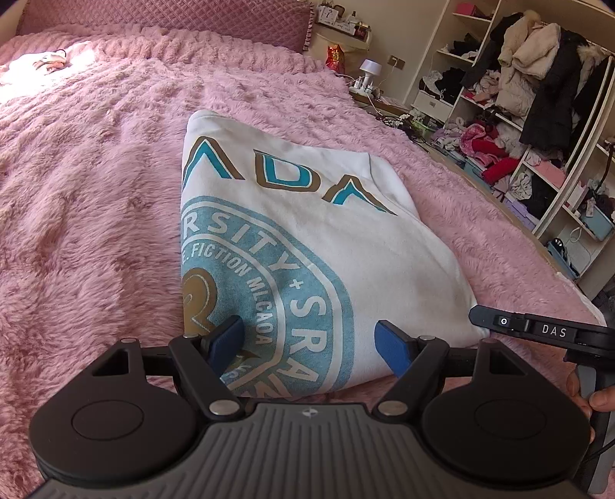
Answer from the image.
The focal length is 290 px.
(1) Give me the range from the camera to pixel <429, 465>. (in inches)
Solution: 1.7
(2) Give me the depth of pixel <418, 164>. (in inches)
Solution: 22.0
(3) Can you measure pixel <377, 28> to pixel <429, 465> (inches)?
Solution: 102.3
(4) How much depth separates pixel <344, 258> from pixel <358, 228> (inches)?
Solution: 1.4
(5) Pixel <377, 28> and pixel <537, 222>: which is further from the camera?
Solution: pixel <377, 28>
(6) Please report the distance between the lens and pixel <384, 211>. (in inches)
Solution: 10.7
